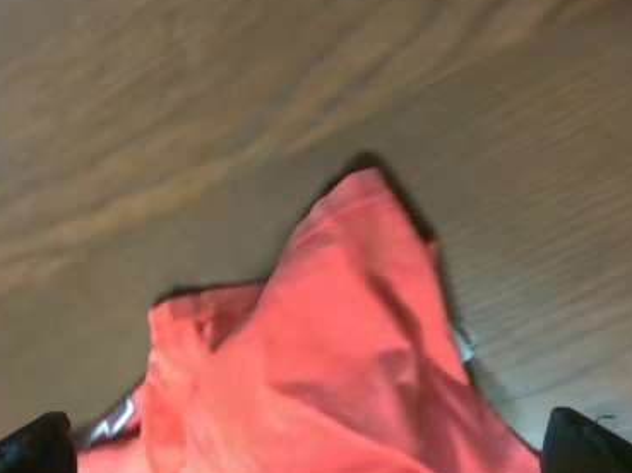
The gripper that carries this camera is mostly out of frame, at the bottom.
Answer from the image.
Prompt: distance from fingertips to the cloth near column 322, row 451? Tell me briefly.
Response: It's 0.187 m.

